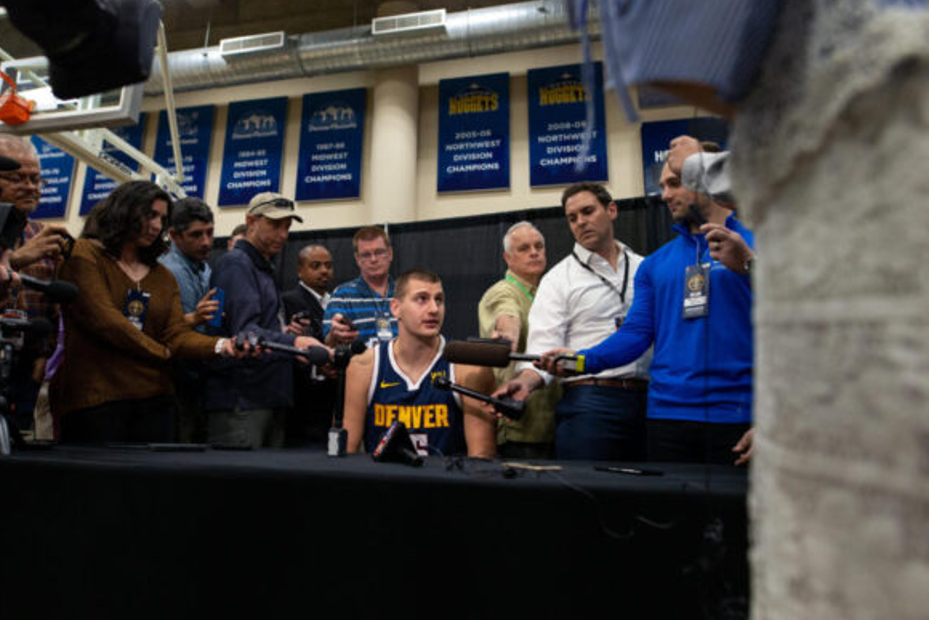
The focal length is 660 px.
Tell me the depth offset from point column 915, row 181 to the microphone at pixel column 500, row 354. Report lengths in m. Answer in a sentence.
Answer:
Seen from the camera, the microphone at pixel column 500, row 354 lies further off than point column 915, row 181 by about 1.21 m.
How far does the camera sit from point column 793, row 152? Report lengths in m. Answer in a sentence.
Answer:
Measured from the camera, point column 793, row 152 is 0.63 m away.
Please tell me the depth of point column 580, row 436 as seen from the camera. Report lengths in m. Answer in a sentence.
Answer:
By my estimate, point column 580, row 436 is 2.03 m from the camera.
I'd like to know the distance between point column 793, row 152 and the microphone at pixel column 500, row 354. Report lengths in m. Answer in a sentence.
Answer:
A straight line from point column 793, row 152 to the microphone at pixel column 500, row 354 would be 1.20 m long.
Estimate the distance that separates point column 367, row 289 and point column 915, row 181. Report lengths in m. Answer in a sentence.
Answer:
A straight line from point column 367, row 289 to point column 915, row 181 would be 2.46 m long.
